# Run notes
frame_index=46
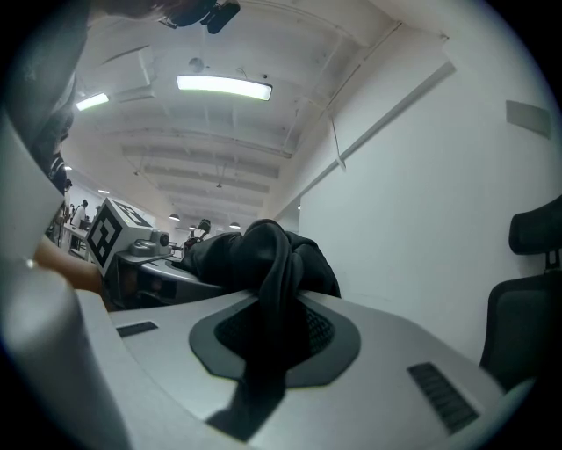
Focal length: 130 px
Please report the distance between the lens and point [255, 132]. 2.32 m
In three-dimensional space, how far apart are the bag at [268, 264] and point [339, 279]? 1.18 m
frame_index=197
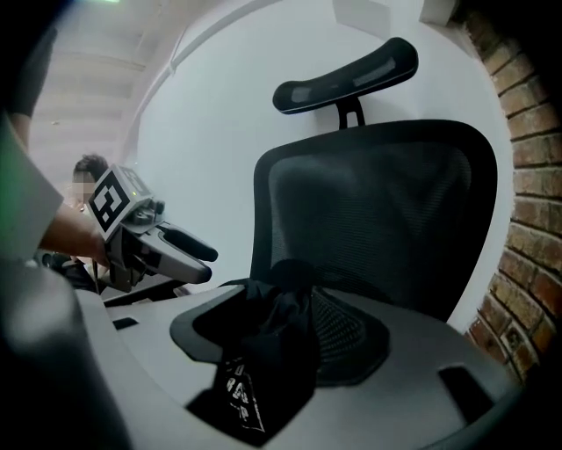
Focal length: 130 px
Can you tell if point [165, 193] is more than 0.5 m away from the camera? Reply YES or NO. YES
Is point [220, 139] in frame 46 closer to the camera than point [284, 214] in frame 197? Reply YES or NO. NO
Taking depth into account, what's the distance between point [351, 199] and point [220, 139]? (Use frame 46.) 2.73 m
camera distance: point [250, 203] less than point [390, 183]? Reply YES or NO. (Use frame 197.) NO
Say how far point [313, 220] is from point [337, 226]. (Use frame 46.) 0.50 m
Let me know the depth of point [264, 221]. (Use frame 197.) 0.37 m
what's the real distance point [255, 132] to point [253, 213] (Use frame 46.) 3.00 m
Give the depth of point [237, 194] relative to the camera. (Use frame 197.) 0.50 m
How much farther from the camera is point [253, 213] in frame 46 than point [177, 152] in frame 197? 4.24 m
